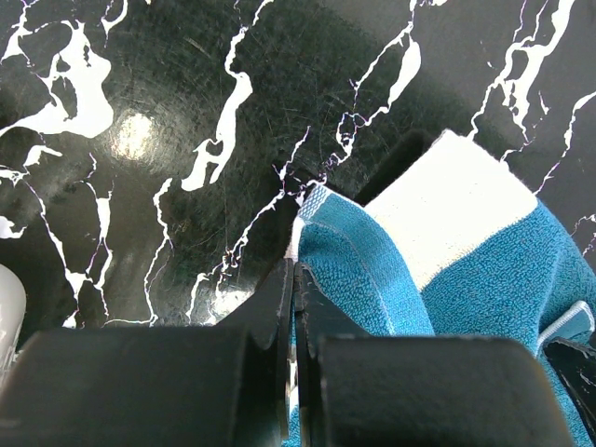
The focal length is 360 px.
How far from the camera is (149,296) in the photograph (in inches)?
6.26

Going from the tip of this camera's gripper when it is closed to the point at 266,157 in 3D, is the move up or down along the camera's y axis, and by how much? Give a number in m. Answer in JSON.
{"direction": "up", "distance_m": 0.048}

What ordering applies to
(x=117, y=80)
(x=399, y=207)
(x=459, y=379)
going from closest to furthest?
1. (x=459, y=379)
2. (x=117, y=80)
3. (x=399, y=207)

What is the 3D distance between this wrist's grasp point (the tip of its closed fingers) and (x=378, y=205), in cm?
4.7

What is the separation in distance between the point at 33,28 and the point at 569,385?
0.27m

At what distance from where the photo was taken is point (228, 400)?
3.4cm

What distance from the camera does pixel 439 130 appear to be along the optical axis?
6.45 inches

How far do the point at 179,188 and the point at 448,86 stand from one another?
0.12m

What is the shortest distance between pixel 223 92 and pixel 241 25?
0.085 ft

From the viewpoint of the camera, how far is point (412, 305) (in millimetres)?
150

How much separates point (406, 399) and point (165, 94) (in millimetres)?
141

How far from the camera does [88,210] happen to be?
14.5 cm

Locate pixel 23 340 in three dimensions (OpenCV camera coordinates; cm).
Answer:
(-11.8, 4.9, 15.4)

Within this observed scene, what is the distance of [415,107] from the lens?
6.26 inches

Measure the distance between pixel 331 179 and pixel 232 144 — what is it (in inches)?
1.78

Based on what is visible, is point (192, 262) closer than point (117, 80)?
No

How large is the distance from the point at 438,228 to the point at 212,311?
10.8 centimetres

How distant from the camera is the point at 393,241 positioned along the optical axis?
152mm

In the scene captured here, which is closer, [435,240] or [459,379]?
[459,379]

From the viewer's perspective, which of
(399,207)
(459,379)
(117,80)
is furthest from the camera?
(399,207)

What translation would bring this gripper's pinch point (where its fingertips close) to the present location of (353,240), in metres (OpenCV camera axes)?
(0.024, -0.014, 0.000)

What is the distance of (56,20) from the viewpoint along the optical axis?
0.13m

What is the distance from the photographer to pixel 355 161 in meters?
0.16

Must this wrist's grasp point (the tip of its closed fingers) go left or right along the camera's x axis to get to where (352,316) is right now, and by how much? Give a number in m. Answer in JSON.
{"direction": "right", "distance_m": 0.023}

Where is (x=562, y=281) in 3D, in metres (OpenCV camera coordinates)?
(0.128, 0.027, 0.175)

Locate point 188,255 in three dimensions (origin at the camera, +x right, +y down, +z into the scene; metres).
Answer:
(-0.048, 0.012, 0.158)

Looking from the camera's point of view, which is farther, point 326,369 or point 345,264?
point 345,264
